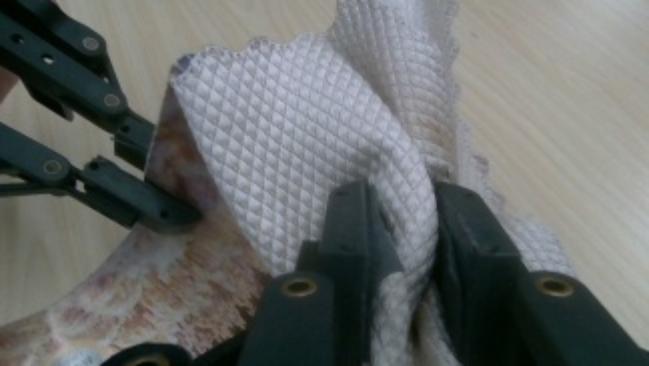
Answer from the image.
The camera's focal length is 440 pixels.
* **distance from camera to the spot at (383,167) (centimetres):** 10
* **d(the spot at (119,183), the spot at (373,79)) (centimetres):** 9
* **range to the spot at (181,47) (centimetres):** 34
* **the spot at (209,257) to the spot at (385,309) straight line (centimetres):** 11
